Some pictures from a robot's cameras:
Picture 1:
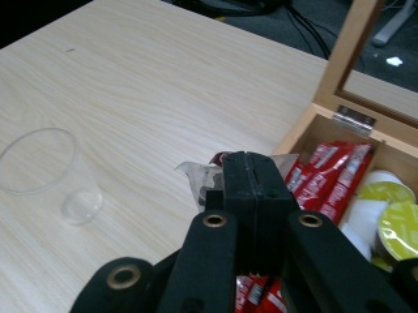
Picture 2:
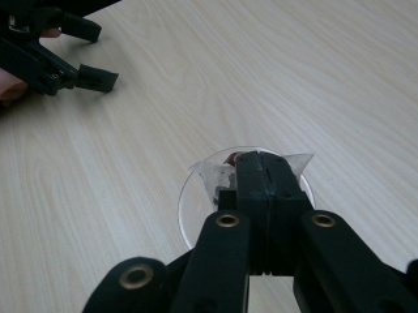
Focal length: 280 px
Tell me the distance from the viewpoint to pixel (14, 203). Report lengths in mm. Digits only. 279
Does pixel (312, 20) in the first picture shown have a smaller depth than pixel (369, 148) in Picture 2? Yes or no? No
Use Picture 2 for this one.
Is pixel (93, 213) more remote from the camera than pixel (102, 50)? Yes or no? No
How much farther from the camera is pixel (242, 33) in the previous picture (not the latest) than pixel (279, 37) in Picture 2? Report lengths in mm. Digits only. 177
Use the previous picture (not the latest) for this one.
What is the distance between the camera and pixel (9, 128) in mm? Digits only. 407
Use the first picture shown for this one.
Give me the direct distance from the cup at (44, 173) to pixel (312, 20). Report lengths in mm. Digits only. 1748
